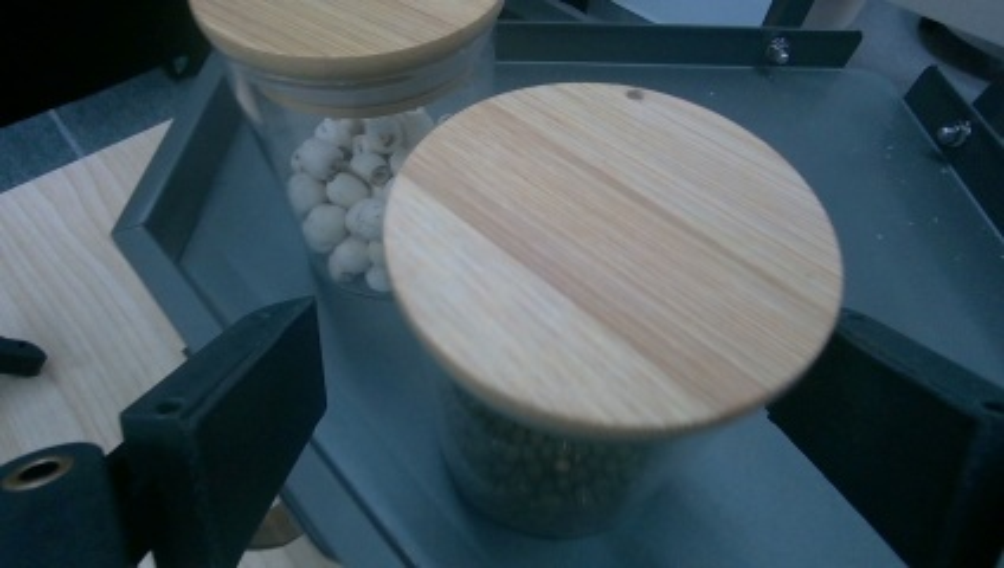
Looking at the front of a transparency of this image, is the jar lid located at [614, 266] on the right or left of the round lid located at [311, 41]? right
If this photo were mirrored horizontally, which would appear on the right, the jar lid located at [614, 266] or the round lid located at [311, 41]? the round lid
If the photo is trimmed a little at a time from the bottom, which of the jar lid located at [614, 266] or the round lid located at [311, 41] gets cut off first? the jar lid
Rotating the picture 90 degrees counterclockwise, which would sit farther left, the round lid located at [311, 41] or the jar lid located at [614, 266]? the round lid
